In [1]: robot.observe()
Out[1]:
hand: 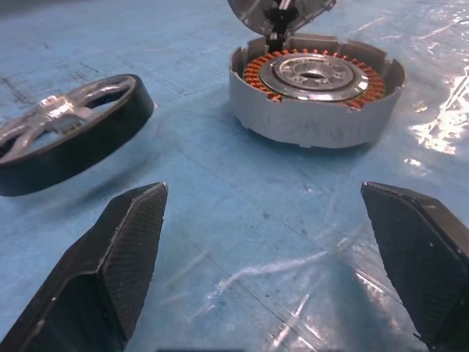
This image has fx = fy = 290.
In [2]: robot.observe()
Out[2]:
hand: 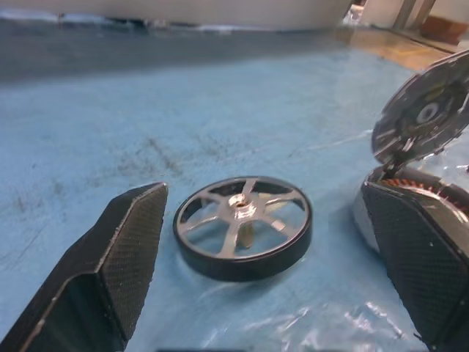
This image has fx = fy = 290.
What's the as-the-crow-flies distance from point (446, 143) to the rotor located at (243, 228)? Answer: Just about 0.178 m.
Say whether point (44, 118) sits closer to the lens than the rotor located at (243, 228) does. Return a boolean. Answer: False
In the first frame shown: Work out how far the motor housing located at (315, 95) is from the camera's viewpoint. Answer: Roughly 0.144 m from the viewpoint.
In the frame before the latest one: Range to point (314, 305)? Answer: Maybe 0.096 m.
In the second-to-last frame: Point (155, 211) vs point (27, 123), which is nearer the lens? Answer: The nearer one is point (155, 211).
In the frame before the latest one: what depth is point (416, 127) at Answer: Maybe 0.171 m.
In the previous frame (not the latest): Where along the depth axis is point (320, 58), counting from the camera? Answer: About 0.172 m.
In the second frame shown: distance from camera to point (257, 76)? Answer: I'd estimate 0.449 m.
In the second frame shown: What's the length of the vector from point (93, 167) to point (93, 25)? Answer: It's about 0.438 m.
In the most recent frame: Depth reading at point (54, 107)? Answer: About 0.291 m.
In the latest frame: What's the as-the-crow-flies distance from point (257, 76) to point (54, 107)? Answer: It's about 0.283 m.
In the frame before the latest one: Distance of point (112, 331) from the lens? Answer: Depth: 0.066 m.
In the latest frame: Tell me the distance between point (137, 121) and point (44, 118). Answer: Roughly 0.086 m.
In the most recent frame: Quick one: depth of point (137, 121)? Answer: The camera is 0.292 m from point (137, 121).
